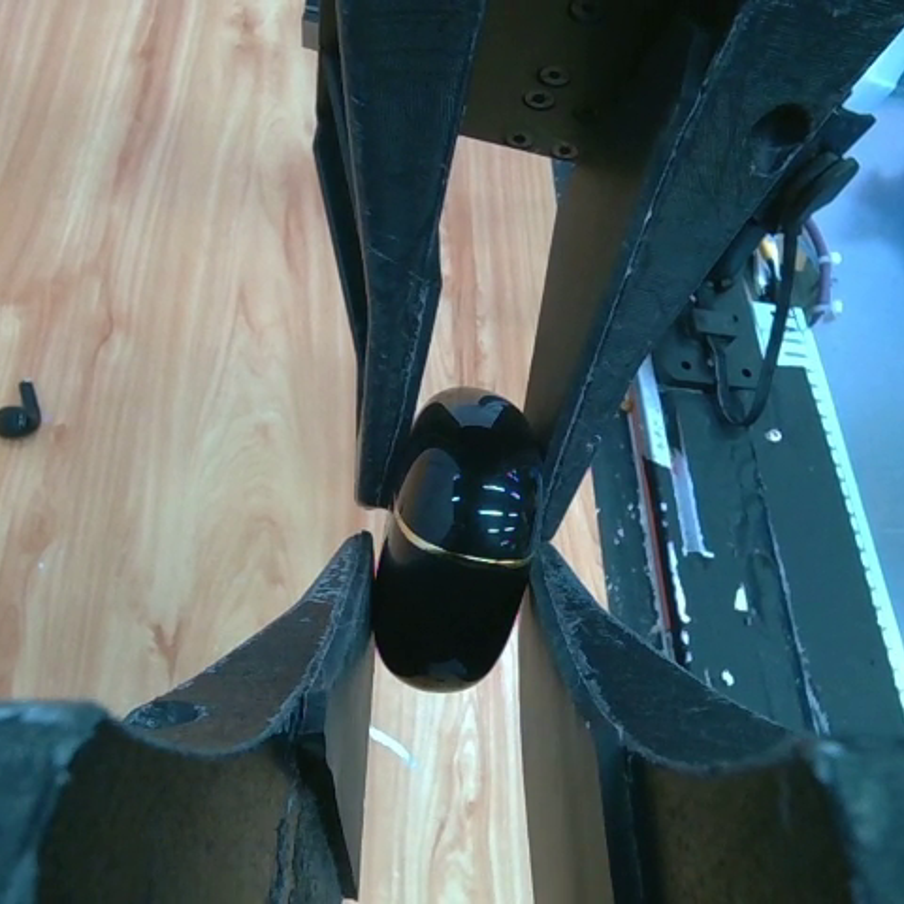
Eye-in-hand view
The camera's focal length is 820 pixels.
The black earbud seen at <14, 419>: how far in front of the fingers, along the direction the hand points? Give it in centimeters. Approximately 15.6 centimeters.
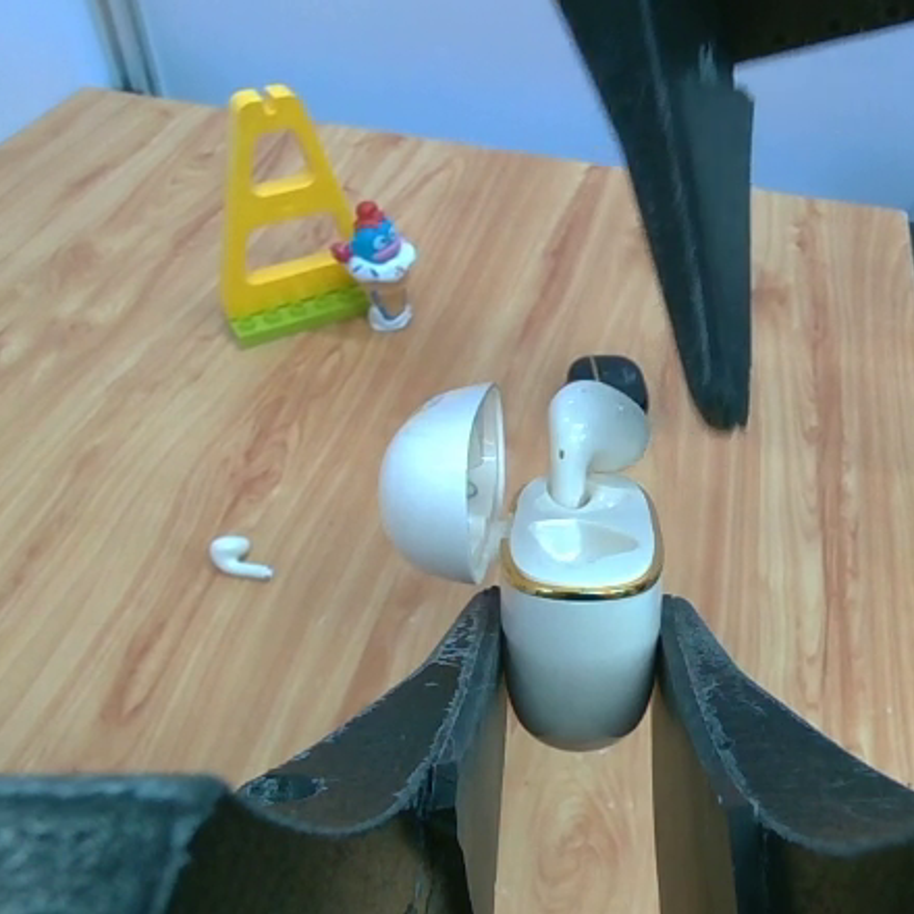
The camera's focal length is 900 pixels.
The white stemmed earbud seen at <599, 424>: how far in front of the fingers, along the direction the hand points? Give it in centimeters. Approximately 2.5 centimeters.
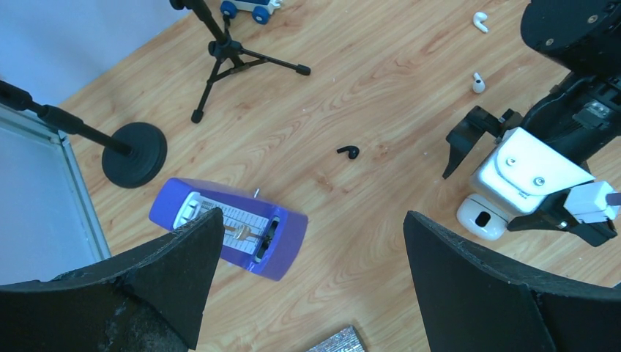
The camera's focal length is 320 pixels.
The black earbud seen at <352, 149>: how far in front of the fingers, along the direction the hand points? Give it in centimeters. Approximately 21.9 centimeters.
